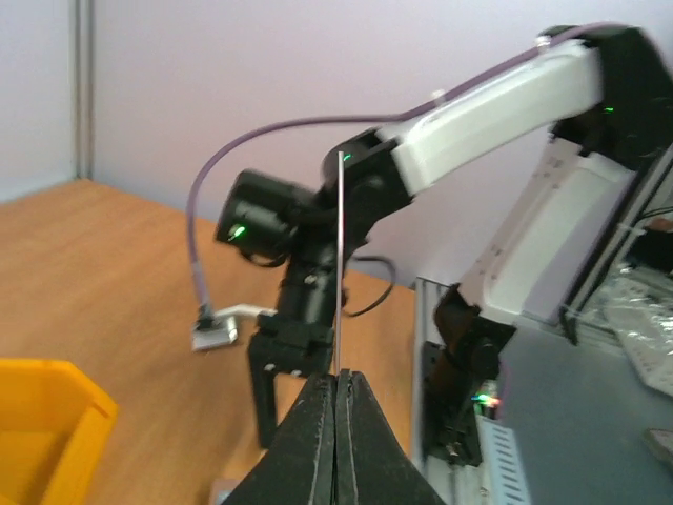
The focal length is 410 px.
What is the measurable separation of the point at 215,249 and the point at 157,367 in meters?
0.29

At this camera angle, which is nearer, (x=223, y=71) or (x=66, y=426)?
(x=66, y=426)

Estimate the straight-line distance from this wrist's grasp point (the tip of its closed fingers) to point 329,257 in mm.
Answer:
271

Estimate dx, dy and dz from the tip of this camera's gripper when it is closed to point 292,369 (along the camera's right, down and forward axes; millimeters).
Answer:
(-32, 60, 226)

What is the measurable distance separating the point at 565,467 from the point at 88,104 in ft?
3.19

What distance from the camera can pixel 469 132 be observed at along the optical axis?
335 mm

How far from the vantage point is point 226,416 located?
0.43 meters

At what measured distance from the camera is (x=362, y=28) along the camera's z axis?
2.167 feet

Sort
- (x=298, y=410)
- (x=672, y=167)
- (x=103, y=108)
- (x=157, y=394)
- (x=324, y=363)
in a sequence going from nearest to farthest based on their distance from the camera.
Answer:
1. (x=298, y=410)
2. (x=324, y=363)
3. (x=157, y=394)
4. (x=672, y=167)
5. (x=103, y=108)

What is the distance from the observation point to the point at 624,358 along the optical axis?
74.3 centimetres

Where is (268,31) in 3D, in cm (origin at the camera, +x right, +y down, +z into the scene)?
(-10.9, -36.8, 68.9)

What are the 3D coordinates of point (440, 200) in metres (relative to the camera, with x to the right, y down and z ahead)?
(0.195, -0.089, 0.751)

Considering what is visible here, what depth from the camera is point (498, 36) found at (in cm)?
62.9

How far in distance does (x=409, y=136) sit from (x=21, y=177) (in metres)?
0.73

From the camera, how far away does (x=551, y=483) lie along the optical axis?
45.6cm

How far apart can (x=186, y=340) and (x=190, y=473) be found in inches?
6.96

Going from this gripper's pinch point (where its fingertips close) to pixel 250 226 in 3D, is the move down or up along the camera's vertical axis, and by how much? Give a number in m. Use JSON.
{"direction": "up", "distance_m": 0.053}

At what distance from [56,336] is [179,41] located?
0.54m

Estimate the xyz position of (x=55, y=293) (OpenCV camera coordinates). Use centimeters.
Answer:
(-35.4, 5.6, 52.0)

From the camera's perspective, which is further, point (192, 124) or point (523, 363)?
point (192, 124)

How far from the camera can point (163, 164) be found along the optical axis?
819 millimetres

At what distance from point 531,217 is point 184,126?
0.64 m

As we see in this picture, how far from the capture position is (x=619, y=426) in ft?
1.87

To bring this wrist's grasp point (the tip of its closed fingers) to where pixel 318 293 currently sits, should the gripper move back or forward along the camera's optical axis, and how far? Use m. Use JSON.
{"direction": "forward", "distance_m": 0.260}

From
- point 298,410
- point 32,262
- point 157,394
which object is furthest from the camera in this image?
point 32,262

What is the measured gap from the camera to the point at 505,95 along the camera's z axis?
0.33 m

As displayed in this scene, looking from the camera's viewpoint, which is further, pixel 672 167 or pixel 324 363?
pixel 672 167
